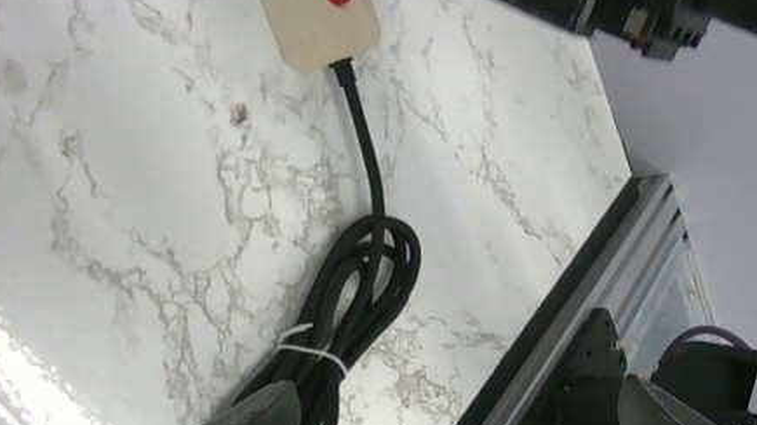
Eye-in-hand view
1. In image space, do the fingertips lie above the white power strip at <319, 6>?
no
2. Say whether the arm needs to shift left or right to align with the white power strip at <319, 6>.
left
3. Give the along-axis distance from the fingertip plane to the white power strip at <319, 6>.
24 cm
